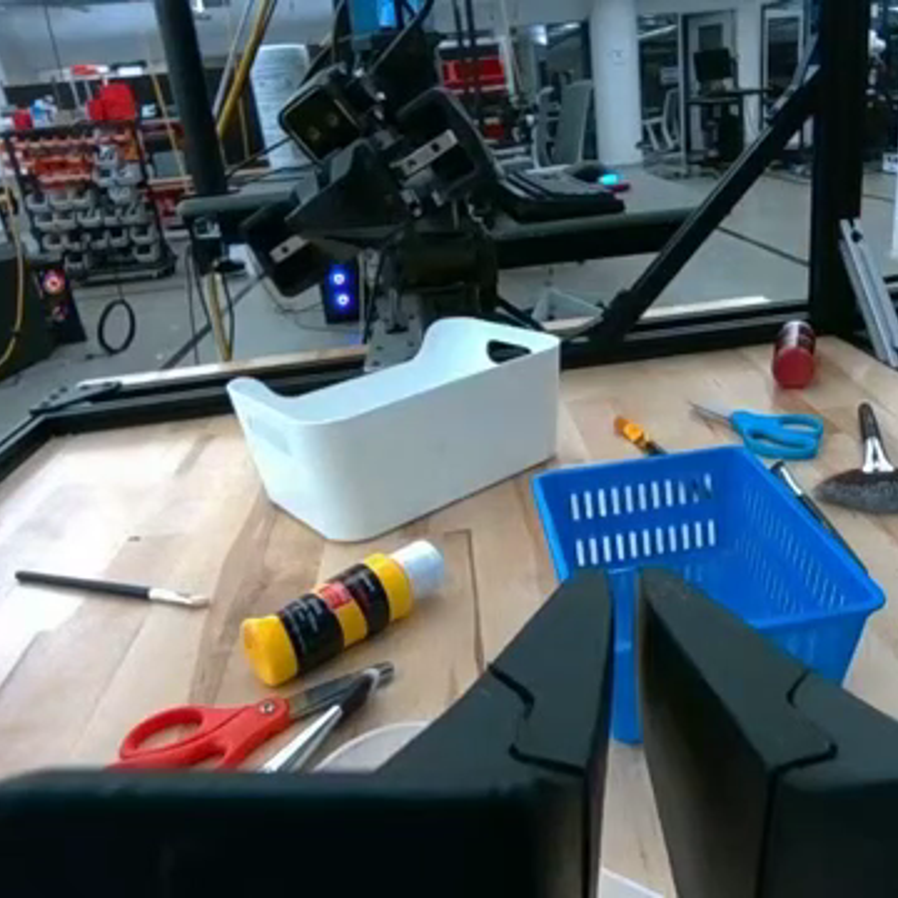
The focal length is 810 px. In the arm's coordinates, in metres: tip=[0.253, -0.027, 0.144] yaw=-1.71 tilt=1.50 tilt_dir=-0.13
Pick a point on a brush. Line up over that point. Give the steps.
Brush: at (879, 487)
Spot straight below the gripper: below the picture
Offset right in the picture ≈ 0.165 m
Offset up in the picture ≈ 0.329 m
Picture right, in the arm's axes = (cos(yaw), sin(yaw)) = (cos(-1.71), sin(-1.71)) = (-0.139, -0.990)
Picture up, in the arm's axes = (-sin(yaw), cos(yaw)) = (0.990, -0.139)
Move = offset right * picture right + offset up * picture up = 0.165 * (-0.139, -0.990) + 0.329 * (0.990, -0.139) = (0.303, -0.209) m
New position = tip + move = (0.253, -0.027) + (0.303, -0.209) = (0.556, -0.236) m
Distance to move = sqrt(0.303^2 + (-0.209)^2) = 0.368 m
Lined up to begin with (within 0.02 m)? 0.368 >= 0.02, so no
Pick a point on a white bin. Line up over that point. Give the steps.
White bin: at (380, 447)
Spot straight below the gripper: below the picture
Offset right in the picture ≈ -0.122 m
Offset up in the picture ≈ 0.343 m
Picture right, in the arm's axes = (cos(yaw), sin(yaw)) = (cos(-1.71), sin(-1.71)) = (-0.139, -0.990)
Picture up, in the arm's axes = (-sin(yaw), cos(yaw)) = (0.990, -0.139)
Move = offset right * picture right + offset up * picture up = -0.122 * (-0.139, -0.990) + 0.343 * (0.990, -0.139) = (0.357, 0.073) m
New position = tip + move = (0.253, -0.027) + (0.357, 0.073) = (0.610, 0.046) m
Distance to move = sqrt(0.357^2 + 0.073^2) = 0.364 m
Lined up to begin with (within 0.02 m)? 0.364 >= 0.02, so no
